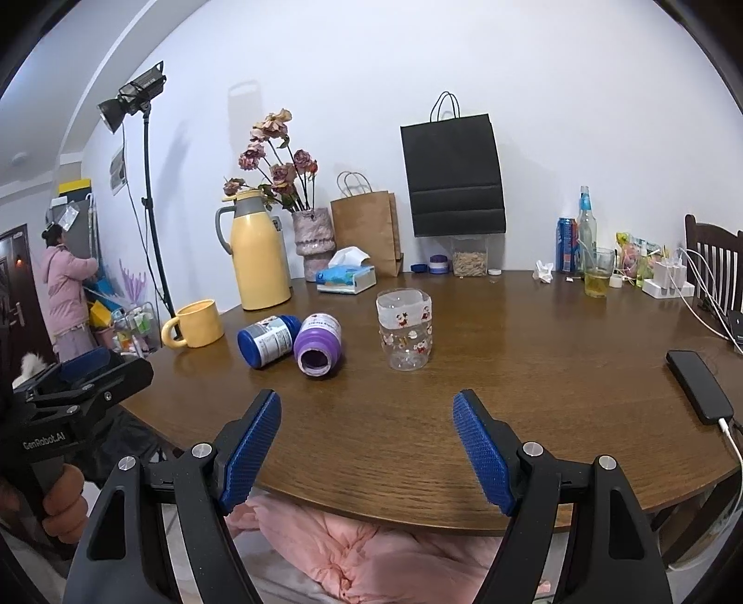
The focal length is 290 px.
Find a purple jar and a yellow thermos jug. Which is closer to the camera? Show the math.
Purple jar: pixel (318, 340), depth ≈ 35.2 cm
Yellow thermos jug: pixel (256, 250), depth ≈ 66.0 cm
Compare the depths: 35.2 < 66.0
Closer: purple jar
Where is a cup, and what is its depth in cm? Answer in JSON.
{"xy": [199, 321], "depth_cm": 50.5}
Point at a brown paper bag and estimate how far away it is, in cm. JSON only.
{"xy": [365, 219], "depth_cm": 84.4}
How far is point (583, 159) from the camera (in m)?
0.576
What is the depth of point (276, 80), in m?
0.788
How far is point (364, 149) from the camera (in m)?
0.811
